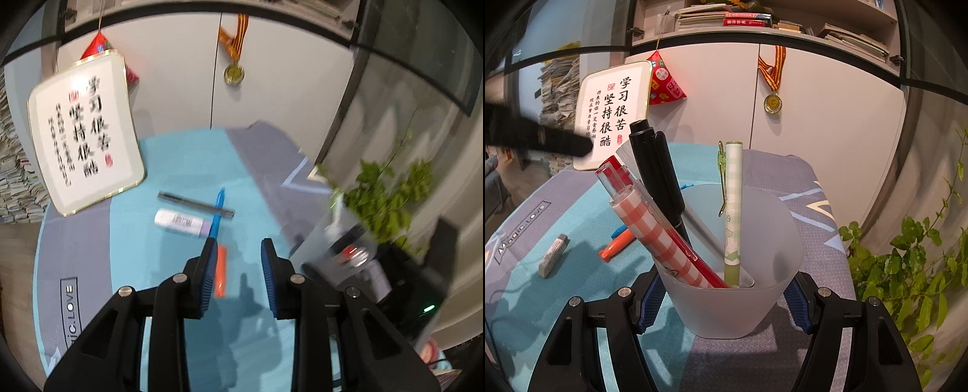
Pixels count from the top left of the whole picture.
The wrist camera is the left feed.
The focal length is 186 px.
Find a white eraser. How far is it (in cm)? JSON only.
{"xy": [180, 222], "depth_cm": 23.3}
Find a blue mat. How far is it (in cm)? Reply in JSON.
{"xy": [169, 169], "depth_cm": 31.7}
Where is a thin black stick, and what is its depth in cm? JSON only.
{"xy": [193, 203], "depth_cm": 26.8}
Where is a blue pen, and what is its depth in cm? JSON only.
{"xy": [216, 223], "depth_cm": 25.1}
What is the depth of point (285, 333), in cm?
16.9
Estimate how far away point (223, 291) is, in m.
0.20
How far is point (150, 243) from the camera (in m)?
0.22
